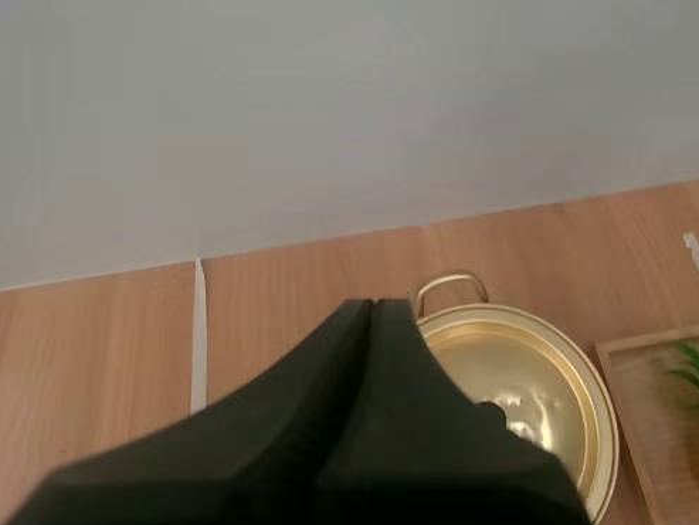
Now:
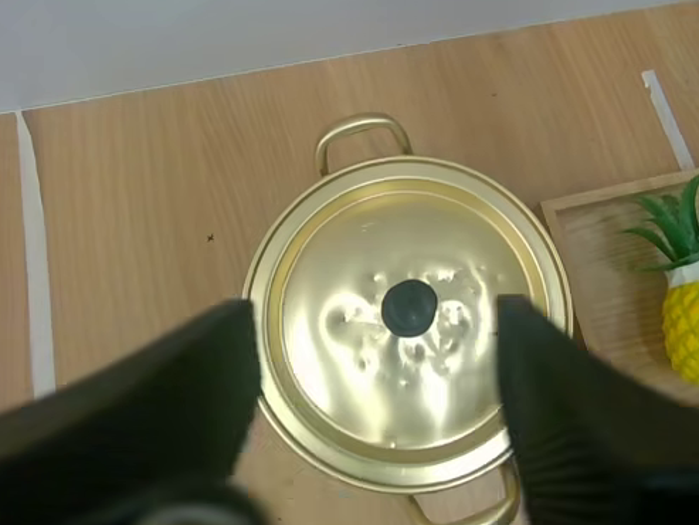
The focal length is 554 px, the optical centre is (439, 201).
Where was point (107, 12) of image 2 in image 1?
[274, 193]
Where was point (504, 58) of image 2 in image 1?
[565, 223]
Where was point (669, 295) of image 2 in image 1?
out of view
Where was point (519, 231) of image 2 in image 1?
[574, 368]
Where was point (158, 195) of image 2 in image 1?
[290, 326]
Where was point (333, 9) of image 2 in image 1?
[431, 188]
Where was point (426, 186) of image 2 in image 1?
[499, 328]
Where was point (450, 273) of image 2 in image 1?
[517, 398]
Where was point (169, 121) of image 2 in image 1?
[302, 269]
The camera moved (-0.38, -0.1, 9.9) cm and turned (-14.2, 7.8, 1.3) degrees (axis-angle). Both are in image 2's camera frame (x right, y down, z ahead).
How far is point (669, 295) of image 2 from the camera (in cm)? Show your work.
Match in image 1: out of view, so can't triangulate
Depth by eye ≈ 33.7 cm
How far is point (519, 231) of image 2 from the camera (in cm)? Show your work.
Match in image 1: (574, 368)
Lens distortion: small
Corrected for the turn = (574, 368) rotated by (14.2, -7.8, -1.3) degrees = (494, 222)
Shift in x = 494 − 519 = -25 px
Pixels from centre = 494 − 439 = 55 px
Depth = (focal length × move right − pixels from centre × move ahead) ÷ shift = (554 × (-0.38) − 55 × 9.9) ÷ (-25) = (-210.52 − 544.5) ÷ (-25) = -755.02 ÷ (-25) = 30.2 cm
